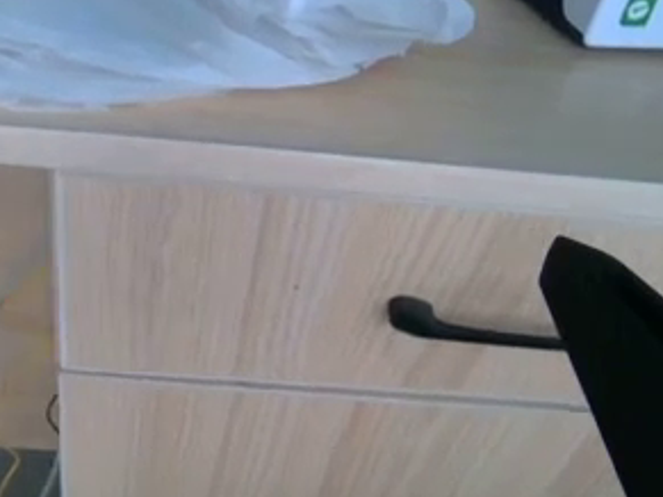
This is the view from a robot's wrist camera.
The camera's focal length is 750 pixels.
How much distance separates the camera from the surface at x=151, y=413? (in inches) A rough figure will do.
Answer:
approximately 16 in
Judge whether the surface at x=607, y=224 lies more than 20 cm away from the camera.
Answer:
yes
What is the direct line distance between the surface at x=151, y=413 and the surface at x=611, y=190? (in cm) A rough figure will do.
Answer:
approximately 25 cm
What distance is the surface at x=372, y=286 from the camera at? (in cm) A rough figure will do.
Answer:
approximately 35 cm
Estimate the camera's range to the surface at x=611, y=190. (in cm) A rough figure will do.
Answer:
approximately 33 cm
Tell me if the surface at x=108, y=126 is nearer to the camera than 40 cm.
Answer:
yes
